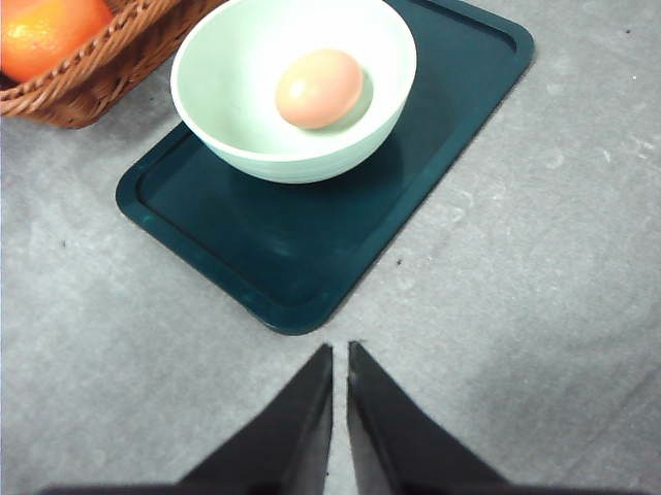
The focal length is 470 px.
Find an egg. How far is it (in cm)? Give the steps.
Pixel: (317, 90)
Edges: (287, 120), (350, 57)
Size in pixels = sqrt((350 - 287)^2 + (120 - 57)^2) = 89 px
Real size ≈ 5.4 cm
Distance = focal length * real size / size in pixels = 470 * 5.4 / 89 = 28.5 cm
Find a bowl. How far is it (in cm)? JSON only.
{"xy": [232, 59], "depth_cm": 28.9}
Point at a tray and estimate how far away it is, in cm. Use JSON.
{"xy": [287, 248], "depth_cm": 27.4}
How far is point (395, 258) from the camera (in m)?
0.27
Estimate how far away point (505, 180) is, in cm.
28.6
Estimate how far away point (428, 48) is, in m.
0.33
